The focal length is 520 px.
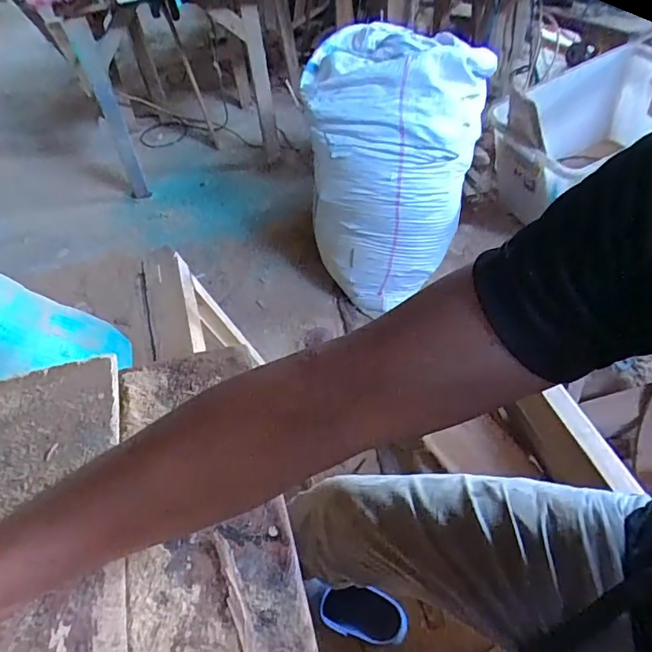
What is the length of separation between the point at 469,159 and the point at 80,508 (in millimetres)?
1334

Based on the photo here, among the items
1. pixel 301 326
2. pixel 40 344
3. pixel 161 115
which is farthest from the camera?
pixel 161 115

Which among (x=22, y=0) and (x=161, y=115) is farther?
(x=161, y=115)

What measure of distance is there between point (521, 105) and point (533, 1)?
0.452 metres

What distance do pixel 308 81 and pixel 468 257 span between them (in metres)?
0.760

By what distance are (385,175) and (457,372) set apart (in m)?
1.122

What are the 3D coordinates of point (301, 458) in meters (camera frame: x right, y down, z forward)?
(-0.015, 0.084, 0.331)

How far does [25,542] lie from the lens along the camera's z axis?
30.9 cm

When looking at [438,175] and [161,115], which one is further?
[161,115]

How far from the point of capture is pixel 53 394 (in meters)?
0.483

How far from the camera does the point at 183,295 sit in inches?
38.21

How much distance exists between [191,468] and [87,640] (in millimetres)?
139

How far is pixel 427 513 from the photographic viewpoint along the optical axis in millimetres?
615

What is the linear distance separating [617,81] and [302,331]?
4.062 ft

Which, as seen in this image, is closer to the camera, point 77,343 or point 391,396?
point 391,396

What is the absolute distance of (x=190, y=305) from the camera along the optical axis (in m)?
0.941

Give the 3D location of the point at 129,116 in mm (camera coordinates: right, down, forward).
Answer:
(-895, -956, 2390)

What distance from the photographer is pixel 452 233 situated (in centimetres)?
153.8

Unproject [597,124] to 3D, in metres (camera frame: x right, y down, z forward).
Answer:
(0.868, -0.646, 1.679)

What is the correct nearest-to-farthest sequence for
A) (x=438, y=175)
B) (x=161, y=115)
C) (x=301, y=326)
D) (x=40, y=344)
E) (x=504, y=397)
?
(x=504, y=397)
(x=40, y=344)
(x=438, y=175)
(x=301, y=326)
(x=161, y=115)

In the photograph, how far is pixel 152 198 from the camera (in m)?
2.023

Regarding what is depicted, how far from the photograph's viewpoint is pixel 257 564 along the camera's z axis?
0.382 meters

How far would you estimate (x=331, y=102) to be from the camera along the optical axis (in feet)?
4.125
